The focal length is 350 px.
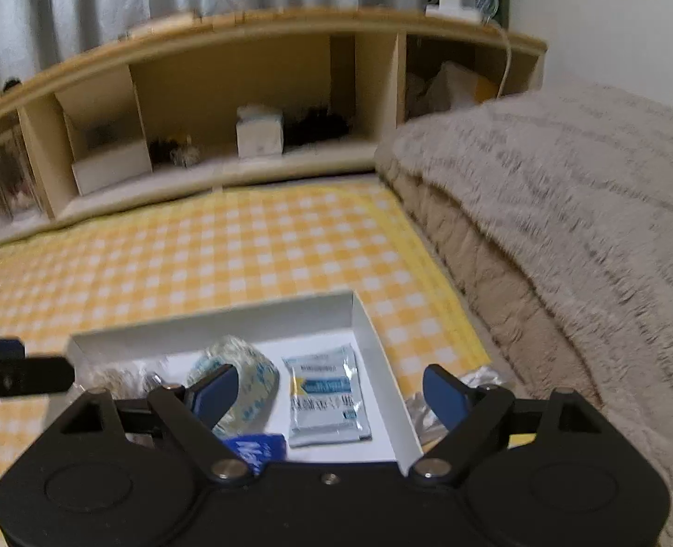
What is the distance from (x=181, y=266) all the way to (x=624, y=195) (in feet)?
1.71

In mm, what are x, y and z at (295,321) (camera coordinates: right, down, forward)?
(-41, 48, 343)

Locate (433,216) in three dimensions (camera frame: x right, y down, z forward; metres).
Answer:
(0.128, -0.076, 0.445)

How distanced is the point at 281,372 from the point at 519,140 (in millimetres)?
345

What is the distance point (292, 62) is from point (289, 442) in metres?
0.77

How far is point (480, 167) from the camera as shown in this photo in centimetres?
34.8

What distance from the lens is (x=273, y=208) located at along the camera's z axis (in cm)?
53.5

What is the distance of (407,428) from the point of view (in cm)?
22.8

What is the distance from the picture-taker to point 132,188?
0.58 m

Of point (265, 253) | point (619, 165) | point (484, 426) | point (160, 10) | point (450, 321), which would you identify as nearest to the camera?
point (484, 426)

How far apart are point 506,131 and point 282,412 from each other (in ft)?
1.22

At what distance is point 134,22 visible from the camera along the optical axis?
0.57 metres

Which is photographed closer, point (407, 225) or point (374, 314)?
point (374, 314)

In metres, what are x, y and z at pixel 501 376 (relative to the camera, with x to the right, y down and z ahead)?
(0.153, 0.095, 0.285)

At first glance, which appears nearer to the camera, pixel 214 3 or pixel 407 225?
pixel 407 225

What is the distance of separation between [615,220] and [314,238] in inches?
14.67

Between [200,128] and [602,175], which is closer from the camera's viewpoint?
[602,175]

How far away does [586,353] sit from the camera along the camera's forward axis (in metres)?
0.23

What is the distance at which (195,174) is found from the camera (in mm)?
607

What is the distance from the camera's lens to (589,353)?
0.23 m

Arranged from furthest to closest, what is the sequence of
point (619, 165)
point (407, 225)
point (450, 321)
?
point (407, 225)
point (450, 321)
point (619, 165)

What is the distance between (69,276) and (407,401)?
0.51 meters

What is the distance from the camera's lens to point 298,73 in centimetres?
71.7
